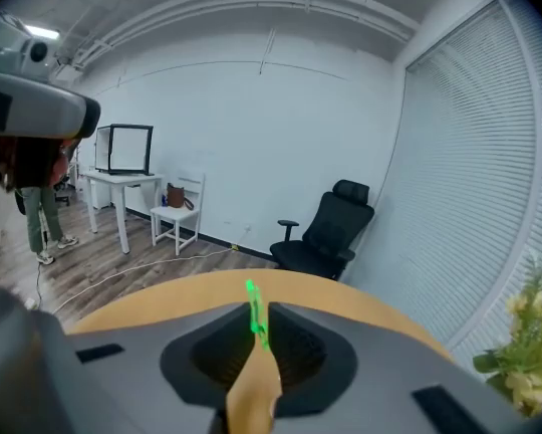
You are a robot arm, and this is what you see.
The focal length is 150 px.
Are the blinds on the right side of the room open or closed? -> The blinds are closed.
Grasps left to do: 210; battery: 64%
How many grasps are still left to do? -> 210 grasps
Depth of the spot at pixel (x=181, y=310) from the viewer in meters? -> 0.26 m
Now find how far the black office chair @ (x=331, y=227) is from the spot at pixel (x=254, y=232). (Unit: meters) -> 0.87 m
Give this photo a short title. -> Gripper over a round table
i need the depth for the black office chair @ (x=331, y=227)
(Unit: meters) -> 1.43 m
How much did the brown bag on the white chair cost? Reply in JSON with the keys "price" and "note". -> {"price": null, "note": "The photo doesn't show what the bag cost."}
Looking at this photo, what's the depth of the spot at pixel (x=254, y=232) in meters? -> 1.79 m
